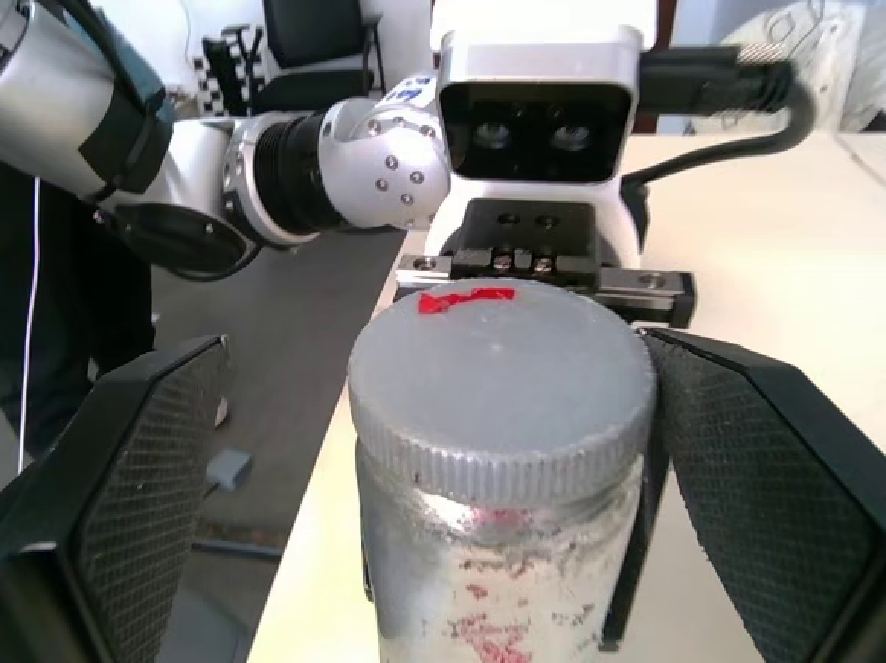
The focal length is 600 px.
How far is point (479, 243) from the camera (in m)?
0.15
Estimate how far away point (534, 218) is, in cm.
15.7
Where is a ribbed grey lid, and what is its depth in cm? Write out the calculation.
Location: (514, 403)
Edges: (351, 393), (654, 393)
Apparent size = 654 - 351 = 303 px
True size ≈ 4.4 cm
Depth = focal length × true size / apparent size = 600 × 4.4 / 303 = 8.7 cm
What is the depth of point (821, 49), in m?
1.13
